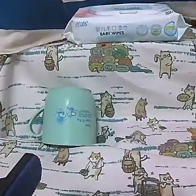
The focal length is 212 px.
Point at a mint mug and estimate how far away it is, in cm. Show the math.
Pixel: (68, 117)
Edge pixels: (68, 146), (73, 85)
Apparent size = √((73 - 68)² + (146 - 85)²) = 61 px
Physical size ≈ 9.3 cm
Depth = focal length × physical size / apparent size = 212 × 9.3 / 61 = 32.3 cm
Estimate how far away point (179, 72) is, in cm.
37.5
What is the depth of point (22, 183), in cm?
8.3
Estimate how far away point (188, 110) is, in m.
0.406
